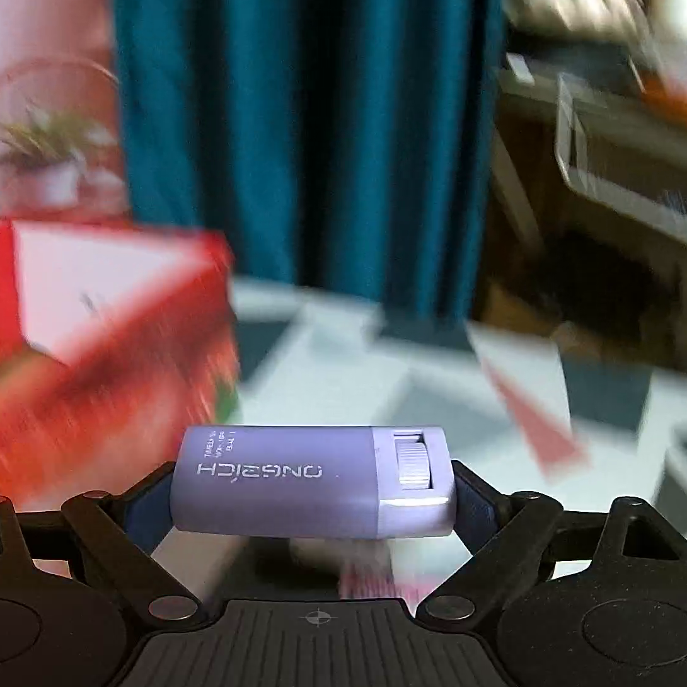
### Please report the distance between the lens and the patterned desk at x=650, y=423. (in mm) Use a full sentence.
The patterned desk at x=650, y=423 sits 332 mm from the camera.

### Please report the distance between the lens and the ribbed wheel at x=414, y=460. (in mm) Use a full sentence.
The ribbed wheel at x=414, y=460 sits 124 mm from the camera.

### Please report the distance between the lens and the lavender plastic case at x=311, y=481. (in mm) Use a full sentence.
The lavender plastic case at x=311, y=481 sits 121 mm from the camera.

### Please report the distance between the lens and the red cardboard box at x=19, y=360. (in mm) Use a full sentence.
The red cardboard box at x=19, y=360 sits 372 mm from the camera.

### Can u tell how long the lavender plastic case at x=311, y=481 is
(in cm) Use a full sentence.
The actual length of the lavender plastic case at x=311, y=481 is close to 7.5 cm.

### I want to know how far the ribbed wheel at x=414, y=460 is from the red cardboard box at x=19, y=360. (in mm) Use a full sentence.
The segment joining the ribbed wheel at x=414, y=460 and the red cardboard box at x=19, y=360 has a length of 385 mm.

